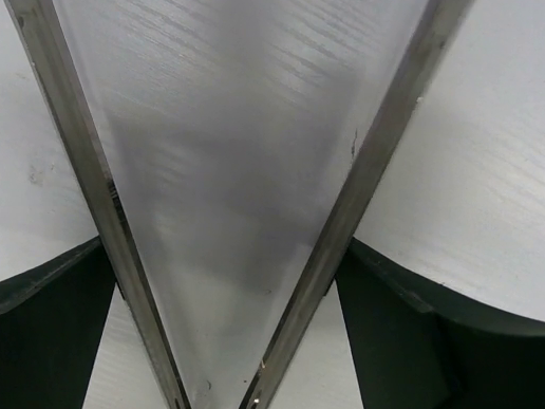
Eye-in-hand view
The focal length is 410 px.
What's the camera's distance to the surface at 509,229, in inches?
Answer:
approximately 6.1 inches
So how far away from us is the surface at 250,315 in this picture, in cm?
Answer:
approximately 16.4 centimeters
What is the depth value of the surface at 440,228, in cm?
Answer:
approximately 15.3 centimeters
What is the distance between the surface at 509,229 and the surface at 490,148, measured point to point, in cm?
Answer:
approximately 3.4 centimeters
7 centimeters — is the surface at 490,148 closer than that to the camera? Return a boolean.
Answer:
false
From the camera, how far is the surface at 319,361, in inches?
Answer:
approximately 6.9 inches
